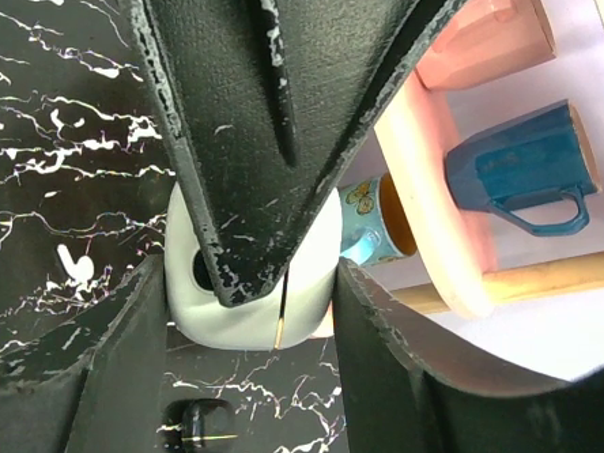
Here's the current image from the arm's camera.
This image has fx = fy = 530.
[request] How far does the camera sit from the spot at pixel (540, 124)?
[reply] ~448 millimetres.
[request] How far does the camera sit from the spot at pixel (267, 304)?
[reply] ~132 millimetres.
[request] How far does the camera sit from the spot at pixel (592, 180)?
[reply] ~434 millimetres.
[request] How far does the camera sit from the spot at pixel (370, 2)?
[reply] ~90 millimetres.
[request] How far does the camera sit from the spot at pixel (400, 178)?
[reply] ~433 millimetres.
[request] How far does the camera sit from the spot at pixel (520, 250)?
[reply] ~556 millimetres.
